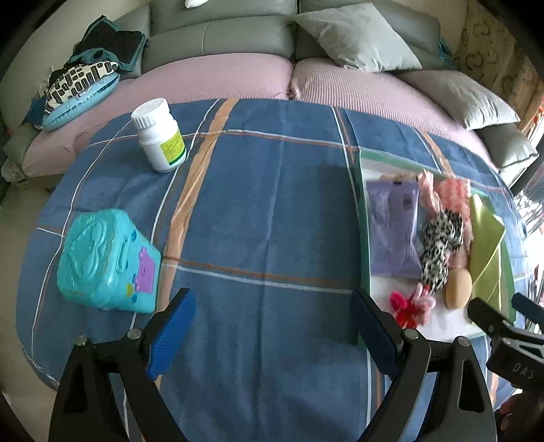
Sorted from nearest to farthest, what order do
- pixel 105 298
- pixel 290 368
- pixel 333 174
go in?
pixel 105 298
pixel 290 368
pixel 333 174

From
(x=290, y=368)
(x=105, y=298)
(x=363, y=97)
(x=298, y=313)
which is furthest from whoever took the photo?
(x=363, y=97)

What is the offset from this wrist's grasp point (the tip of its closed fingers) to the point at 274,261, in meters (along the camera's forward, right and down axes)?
(0.066, 0.004, -0.008)

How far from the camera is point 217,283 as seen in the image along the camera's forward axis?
0.185 meters

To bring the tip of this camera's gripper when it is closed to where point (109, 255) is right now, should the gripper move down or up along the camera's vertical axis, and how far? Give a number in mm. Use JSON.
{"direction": "up", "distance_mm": 20}

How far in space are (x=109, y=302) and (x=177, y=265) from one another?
88mm

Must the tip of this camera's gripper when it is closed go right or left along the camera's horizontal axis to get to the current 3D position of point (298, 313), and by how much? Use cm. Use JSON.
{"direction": "right", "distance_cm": 2.4}

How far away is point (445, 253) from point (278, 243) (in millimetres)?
196

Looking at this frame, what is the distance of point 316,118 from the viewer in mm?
316

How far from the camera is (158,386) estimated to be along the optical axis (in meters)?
0.130

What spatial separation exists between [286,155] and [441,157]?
1.063 ft

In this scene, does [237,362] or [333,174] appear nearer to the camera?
[237,362]

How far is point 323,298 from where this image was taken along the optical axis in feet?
0.587

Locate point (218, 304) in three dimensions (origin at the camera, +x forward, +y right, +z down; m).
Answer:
(0.175, -0.047, 0.063)

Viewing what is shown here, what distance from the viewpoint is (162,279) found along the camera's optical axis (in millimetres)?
184

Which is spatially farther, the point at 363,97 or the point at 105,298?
the point at 363,97

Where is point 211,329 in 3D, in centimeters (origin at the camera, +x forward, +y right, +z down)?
(16.3, -5.2, 8.3)

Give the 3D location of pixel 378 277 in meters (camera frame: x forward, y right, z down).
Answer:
(0.186, 0.107, 0.044)

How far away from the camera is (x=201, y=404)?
4.98 inches

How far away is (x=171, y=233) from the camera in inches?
8.29

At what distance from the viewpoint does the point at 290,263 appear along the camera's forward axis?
0.642 feet

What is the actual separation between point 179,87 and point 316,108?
1.272ft

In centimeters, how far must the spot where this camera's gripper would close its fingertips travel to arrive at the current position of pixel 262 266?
6.4

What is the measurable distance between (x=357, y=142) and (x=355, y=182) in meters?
0.091

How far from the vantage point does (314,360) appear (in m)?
0.151

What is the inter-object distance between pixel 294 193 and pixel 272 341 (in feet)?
0.523

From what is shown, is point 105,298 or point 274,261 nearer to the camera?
point 105,298
